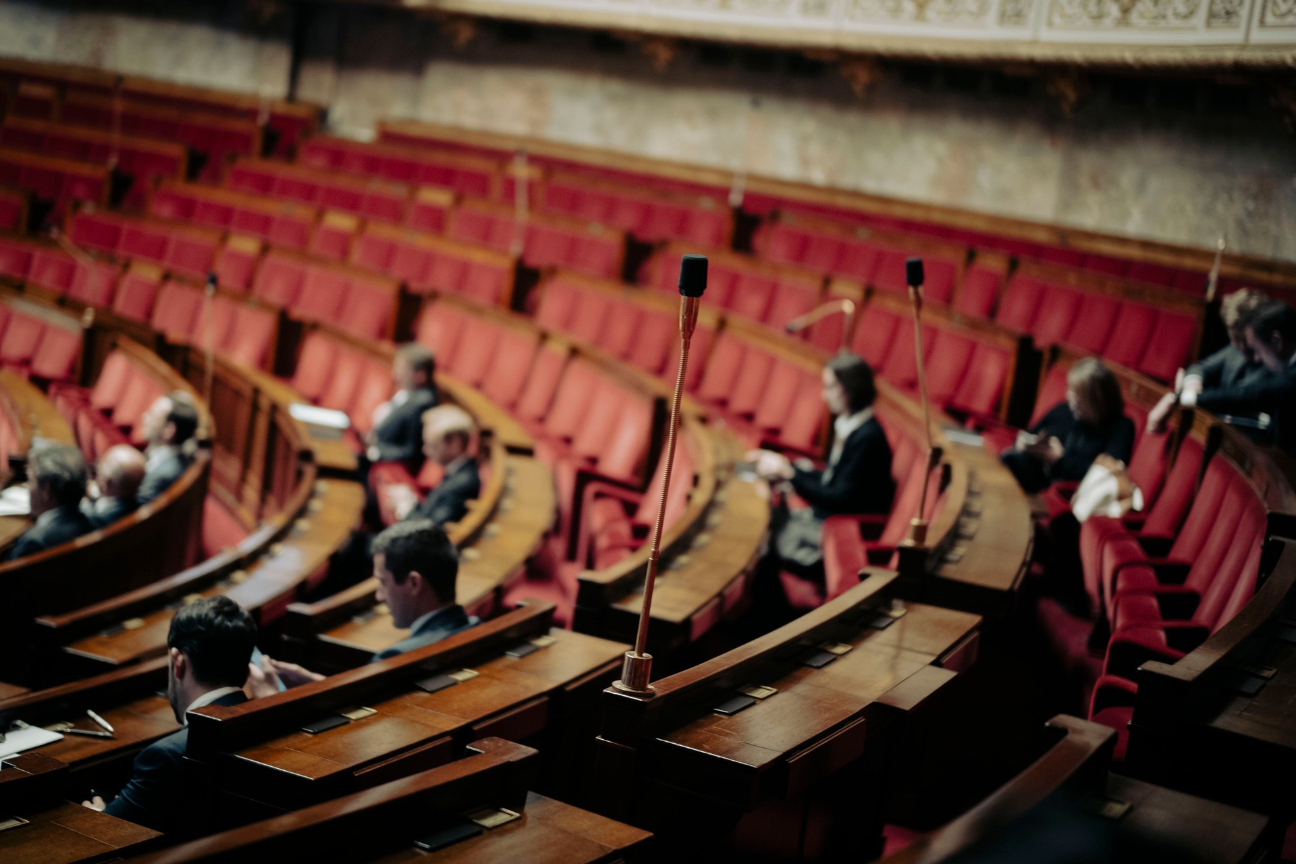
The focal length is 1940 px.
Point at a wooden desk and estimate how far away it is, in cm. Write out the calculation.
Pixel: (403, 713)
Endpoints: (190, 755), (625, 646)
Span in the image = √((625 - 190)² + (755 - 646)²) = 448 px
Physical span ≈ 107.3 cm
Depth = focal length · physical span / span in the image = 1940 · 107.3 / 448 = 464.6 cm
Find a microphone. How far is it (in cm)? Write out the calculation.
Pixel: (686, 333)
Endpoints: (635, 690), (697, 256)
Span in the image = √((697 - 635)² + (690 - 256)²) = 438 px
Physical span ≈ 98.5 cm
Depth = focal length · physical span / span in the image = 1940 · 98.5 / 438 = 436.3 cm
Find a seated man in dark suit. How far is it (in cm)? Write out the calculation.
Pixel: (190, 689)
Endpoints: (143, 824), (228, 599)
Span in the image = √((228 - 143)² + (824 - 599)²) = 241 px
Physical span ≈ 60.8 cm
Depth = focal length · physical span / span in the image = 1940 · 60.8 / 241 = 489.4 cm
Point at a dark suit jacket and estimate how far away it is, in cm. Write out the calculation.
Pixel: (161, 783)
Endpoints: (135, 823), (228, 693)
Span in the image = √((228 - 135)² + (823 - 693)²) = 160 px
Physical span ≈ 38.2 cm
Depth = focal length · physical span / span in the image = 1940 · 38.2 / 160 = 463.2 cm
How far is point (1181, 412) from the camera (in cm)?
687.3
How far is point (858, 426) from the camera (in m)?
6.82
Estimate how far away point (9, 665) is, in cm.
640.4
